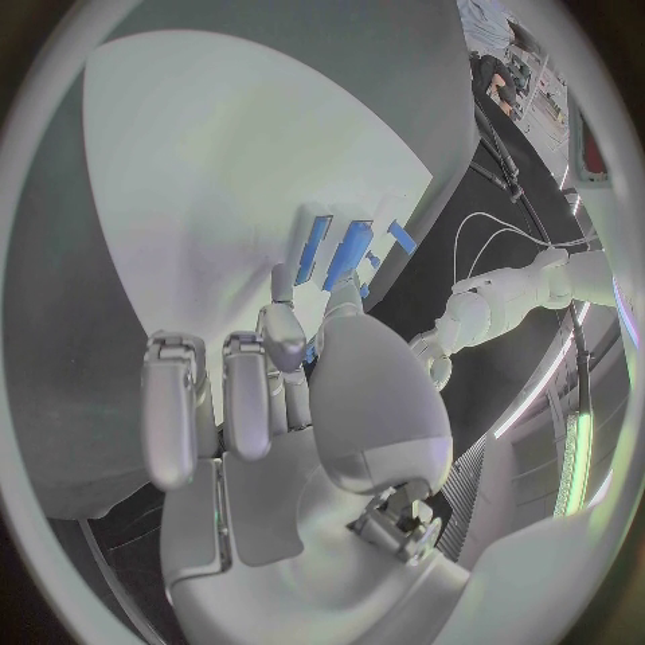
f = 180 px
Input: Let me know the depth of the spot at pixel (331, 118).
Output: Depth: 3.0 in.
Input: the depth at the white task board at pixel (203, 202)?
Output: It's about 2.6 in away.
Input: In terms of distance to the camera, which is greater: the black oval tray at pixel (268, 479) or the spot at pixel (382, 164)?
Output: I don't see any black oval tray in this image.
